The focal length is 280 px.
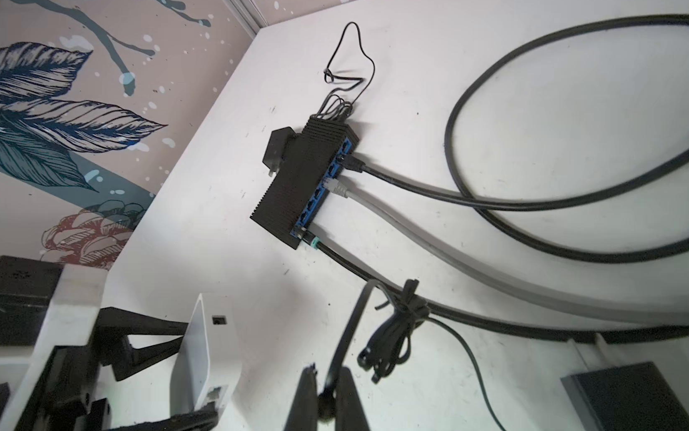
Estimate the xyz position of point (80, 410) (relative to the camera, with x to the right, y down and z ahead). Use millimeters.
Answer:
(-165, 114, 162)

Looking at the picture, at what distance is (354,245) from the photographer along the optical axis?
27.6 centimetres

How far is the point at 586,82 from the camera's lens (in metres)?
0.238

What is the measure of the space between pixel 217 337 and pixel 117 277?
45.7cm

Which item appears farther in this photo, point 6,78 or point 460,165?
point 6,78

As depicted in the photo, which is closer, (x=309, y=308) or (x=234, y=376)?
(x=234, y=376)

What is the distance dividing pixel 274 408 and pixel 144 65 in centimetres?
64.9

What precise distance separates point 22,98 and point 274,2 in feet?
1.642

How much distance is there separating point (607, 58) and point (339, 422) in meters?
0.314

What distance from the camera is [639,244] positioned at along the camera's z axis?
180 millimetres

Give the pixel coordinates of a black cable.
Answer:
[354, 316]

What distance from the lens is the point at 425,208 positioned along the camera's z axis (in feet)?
0.845

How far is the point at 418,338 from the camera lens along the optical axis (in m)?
0.214

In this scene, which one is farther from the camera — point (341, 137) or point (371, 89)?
point (371, 89)

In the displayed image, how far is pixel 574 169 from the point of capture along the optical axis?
0.704 ft

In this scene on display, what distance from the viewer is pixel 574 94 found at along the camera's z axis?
0.238m

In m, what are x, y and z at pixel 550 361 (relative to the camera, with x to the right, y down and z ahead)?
(0.123, 0.082, 0.175)

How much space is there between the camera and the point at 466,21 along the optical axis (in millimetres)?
332
